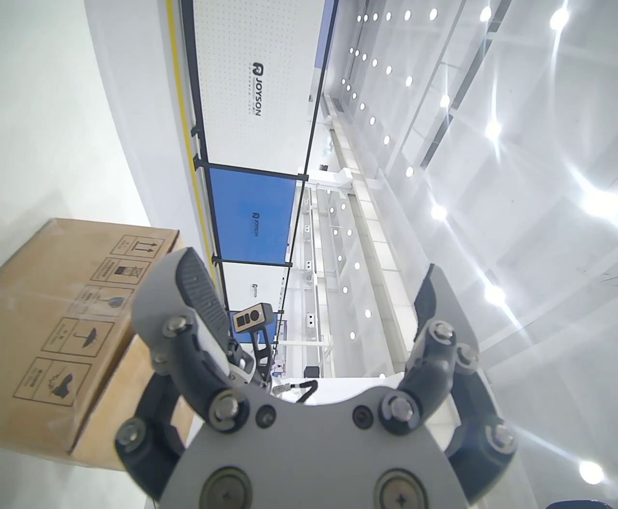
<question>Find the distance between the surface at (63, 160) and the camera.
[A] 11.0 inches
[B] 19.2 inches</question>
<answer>[A] 11.0 inches</answer>
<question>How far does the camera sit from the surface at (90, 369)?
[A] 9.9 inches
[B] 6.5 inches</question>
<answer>[B] 6.5 inches</answer>
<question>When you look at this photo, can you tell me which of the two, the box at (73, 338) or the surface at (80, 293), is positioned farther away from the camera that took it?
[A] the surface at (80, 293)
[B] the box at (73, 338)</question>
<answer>[A] the surface at (80, 293)</answer>
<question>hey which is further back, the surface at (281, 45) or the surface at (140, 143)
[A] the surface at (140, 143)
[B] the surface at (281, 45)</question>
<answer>[B] the surface at (281, 45)</answer>
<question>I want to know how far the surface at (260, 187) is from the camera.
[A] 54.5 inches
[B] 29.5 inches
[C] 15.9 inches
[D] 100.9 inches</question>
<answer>[D] 100.9 inches</answer>
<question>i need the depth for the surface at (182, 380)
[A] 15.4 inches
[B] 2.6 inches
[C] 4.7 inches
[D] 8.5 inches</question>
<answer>[B] 2.6 inches</answer>
